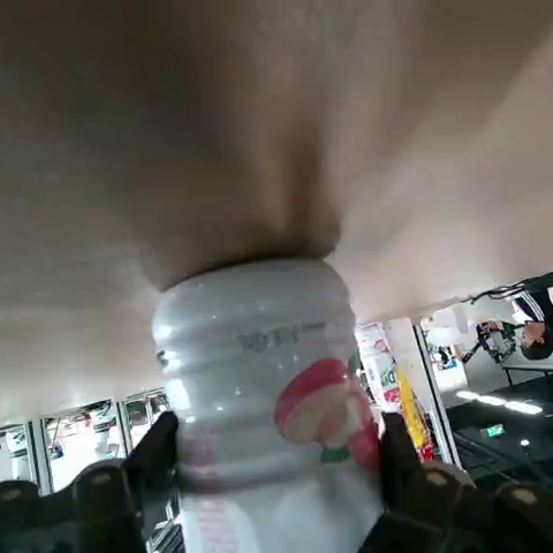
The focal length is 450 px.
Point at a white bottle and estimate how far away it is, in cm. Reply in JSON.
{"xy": [278, 455], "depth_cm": 11.6}
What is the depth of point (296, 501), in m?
0.114
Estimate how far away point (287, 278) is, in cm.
12.2
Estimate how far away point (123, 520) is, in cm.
8.3
